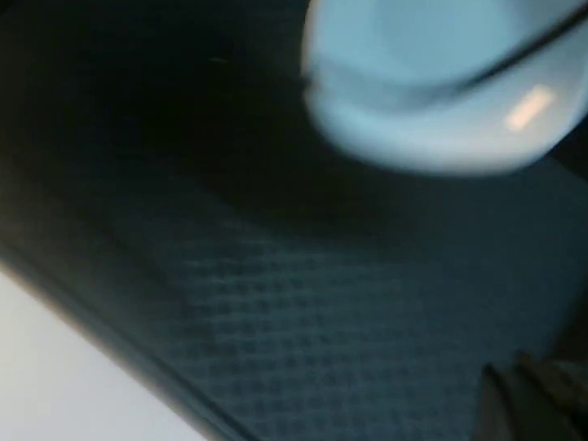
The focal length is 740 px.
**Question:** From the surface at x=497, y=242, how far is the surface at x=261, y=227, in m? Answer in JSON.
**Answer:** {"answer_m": 0.140}

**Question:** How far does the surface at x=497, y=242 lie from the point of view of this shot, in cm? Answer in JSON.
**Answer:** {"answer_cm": 44.0}

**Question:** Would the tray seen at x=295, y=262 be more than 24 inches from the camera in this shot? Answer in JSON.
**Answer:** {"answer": false}

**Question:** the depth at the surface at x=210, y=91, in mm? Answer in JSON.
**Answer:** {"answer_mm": 436}

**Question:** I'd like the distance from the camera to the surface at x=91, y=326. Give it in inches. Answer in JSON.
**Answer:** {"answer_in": 15.1}

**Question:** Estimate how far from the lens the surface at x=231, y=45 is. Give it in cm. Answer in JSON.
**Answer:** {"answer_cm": 44.7}

